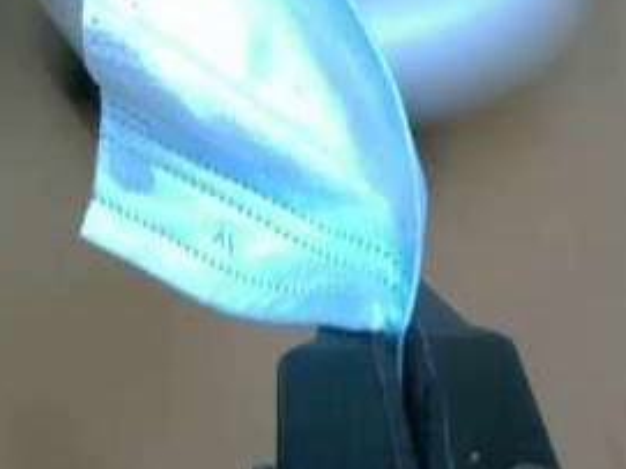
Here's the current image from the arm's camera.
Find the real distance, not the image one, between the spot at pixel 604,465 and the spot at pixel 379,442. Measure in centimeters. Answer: The distance is about 34.4 cm.
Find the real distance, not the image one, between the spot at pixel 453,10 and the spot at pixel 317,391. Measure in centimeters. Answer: The distance is about 35.1 cm.
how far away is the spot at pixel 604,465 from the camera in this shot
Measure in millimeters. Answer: That's 402 mm.
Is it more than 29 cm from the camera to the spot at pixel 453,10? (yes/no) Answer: Yes.
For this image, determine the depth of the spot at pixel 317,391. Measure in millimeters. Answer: 110 mm from the camera.
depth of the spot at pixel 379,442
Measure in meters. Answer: About 0.101 m from the camera.
